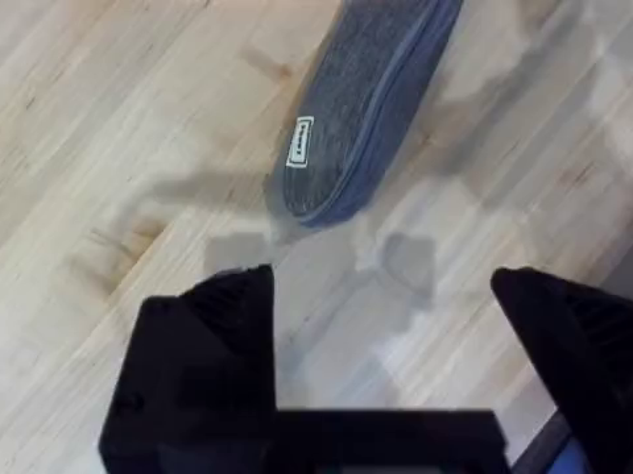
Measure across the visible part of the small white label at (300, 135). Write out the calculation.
True span: about 4.0 cm
Endpoints: (295, 168), (303, 116)
Span in the image = sqrt((303 - 295)^2 + (168 - 116)^2) = 53 px
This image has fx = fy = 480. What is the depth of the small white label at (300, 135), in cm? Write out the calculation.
Depth = focal length * true span / span in the image = 480 * 4.0 / 53 = 36.2 cm
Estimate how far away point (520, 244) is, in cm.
41.0
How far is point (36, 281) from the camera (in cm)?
38.7
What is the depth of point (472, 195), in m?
0.407
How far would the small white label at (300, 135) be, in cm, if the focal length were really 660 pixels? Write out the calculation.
Depth = focal length * true span / span in the image = 660 * 4.0 / 53 = 49.8 cm
